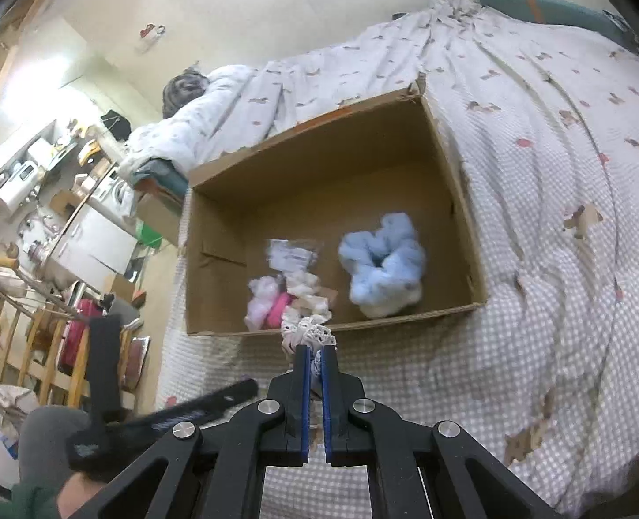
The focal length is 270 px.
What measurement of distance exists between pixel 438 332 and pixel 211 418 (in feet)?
0.633

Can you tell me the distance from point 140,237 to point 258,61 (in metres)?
1.750

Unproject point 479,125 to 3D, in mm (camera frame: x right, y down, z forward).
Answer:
(241, -211, 326)

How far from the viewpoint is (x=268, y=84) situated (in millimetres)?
864

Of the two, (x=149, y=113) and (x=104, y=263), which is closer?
(x=104, y=263)

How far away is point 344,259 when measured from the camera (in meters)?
0.275

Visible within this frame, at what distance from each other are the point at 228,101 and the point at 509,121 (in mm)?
929

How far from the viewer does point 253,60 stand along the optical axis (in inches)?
51.36

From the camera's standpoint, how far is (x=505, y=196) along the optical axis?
0.843 ft

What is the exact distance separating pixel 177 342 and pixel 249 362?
0.186 metres

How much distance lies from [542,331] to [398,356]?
131 millimetres

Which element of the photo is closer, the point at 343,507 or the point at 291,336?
the point at 291,336

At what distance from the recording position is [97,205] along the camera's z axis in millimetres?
2031

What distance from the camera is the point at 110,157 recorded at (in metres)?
2.291

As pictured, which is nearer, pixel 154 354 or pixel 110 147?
pixel 154 354

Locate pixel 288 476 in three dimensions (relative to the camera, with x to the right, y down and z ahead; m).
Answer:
(-0.029, 0.201, 0.192)

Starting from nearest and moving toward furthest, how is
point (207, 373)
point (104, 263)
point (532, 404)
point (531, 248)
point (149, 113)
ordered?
point (532, 404)
point (531, 248)
point (207, 373)
point (104, 263)
point (149, 113)

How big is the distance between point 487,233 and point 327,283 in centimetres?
18.9

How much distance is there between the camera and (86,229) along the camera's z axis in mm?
1891

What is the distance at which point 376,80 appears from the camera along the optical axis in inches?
24.65

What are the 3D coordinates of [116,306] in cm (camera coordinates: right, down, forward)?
(-138.9, 28.8, 146.1)

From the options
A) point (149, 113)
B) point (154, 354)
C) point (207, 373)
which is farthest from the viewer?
point (149, 113)

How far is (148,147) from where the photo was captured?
570 mm
